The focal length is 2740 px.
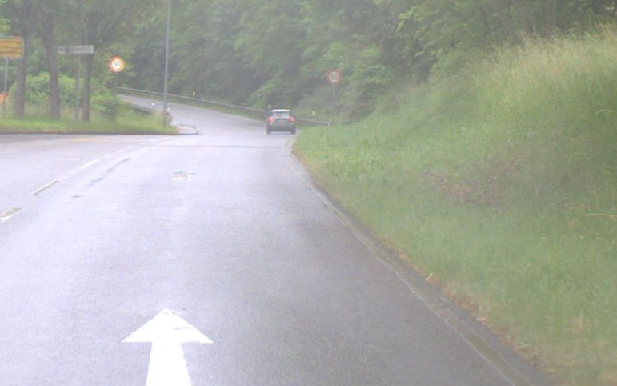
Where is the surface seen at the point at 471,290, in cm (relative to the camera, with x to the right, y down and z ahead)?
(109, 64, 1853)

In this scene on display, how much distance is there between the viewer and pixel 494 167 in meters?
40.4

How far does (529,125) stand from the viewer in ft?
147

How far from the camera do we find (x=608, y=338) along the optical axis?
49.1 feet

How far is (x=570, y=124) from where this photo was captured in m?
41.3

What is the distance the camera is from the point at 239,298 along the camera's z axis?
17.7m

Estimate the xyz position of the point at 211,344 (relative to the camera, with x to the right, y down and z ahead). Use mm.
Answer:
(-518, 804, 14706)

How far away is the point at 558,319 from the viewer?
15.9m

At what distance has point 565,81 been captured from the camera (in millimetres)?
43165

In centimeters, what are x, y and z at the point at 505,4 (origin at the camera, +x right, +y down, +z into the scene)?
(443, -423, 6224)

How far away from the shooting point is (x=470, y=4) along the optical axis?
205ft

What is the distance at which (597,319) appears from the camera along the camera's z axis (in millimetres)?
16063
